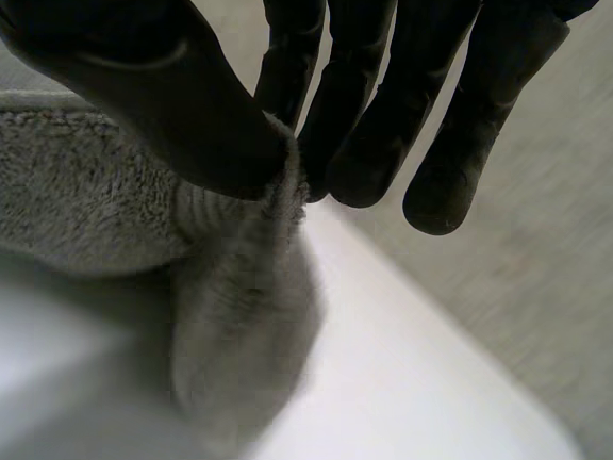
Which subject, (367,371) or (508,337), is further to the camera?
(508,337)

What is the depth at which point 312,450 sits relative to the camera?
9.48 inches

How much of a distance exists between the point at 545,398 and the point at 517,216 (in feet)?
0.910

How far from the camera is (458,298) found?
651 mm

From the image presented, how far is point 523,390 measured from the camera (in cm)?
63.1

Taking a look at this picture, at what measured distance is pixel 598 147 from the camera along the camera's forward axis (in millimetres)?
559

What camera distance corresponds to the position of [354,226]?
27.36 inches

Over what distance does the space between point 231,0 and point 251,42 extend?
0.271ft

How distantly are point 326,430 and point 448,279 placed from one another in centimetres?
44.4

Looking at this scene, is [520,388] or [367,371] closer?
[367,371]

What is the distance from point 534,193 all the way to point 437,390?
33.3 cm

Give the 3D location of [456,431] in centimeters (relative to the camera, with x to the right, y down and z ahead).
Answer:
(13.8, 18.6, 38.3)

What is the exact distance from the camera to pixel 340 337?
37.3 cm

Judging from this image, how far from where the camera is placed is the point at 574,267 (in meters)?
0.587

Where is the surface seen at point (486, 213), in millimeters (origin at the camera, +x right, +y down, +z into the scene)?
(267, -24, 620)

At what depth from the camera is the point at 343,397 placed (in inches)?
11.91

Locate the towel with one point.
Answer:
(242, 291)
